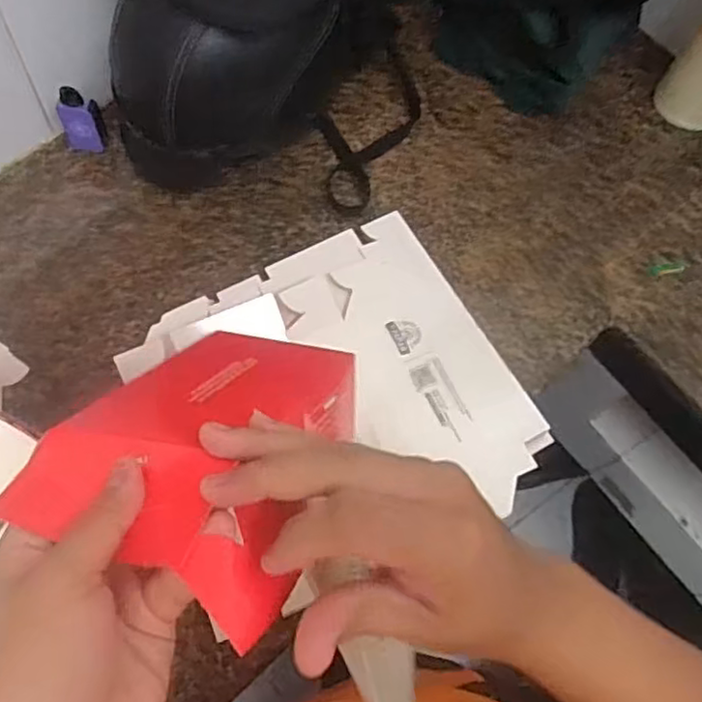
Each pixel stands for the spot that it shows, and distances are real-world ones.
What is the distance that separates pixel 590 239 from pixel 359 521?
2.043ft

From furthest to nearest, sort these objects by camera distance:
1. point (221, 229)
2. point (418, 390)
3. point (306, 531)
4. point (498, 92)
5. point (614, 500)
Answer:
point (614, 500)
point (498, 92)
point (221, 229)
point (418, 390)
point (306, 531)

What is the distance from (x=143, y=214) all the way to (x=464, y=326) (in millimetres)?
379

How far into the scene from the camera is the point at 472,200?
2.575 feet

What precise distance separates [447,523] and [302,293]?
17.42 inches

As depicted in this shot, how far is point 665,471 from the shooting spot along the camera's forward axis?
0.874 meters

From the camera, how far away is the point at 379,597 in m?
0.274

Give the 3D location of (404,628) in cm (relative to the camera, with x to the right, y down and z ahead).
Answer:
(2.0, 11.2, 27.5)

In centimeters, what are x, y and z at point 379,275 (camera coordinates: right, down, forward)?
(2.7, -8.0, 69.8)

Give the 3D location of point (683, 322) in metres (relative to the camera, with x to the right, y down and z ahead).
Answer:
(0.352, -0.032, 0.757)

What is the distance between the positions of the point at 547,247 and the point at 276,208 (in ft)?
1.019

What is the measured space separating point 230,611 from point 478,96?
29.36 inches

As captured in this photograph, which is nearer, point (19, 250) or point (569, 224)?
point (19, 250)

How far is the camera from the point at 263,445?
0.297 m

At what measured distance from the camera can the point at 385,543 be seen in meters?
0.253

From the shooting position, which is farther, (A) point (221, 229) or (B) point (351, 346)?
(A) point (221, 229)

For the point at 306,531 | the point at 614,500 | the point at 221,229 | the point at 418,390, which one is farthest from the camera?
the point at 614,500

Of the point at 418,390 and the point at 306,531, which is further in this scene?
the point at 418,390

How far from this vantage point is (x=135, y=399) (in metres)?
0.373

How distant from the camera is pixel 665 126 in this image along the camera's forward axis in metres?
0.855

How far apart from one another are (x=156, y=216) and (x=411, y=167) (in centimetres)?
30.7

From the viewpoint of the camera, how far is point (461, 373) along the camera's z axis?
26.56 inches

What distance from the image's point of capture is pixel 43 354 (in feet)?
2.203
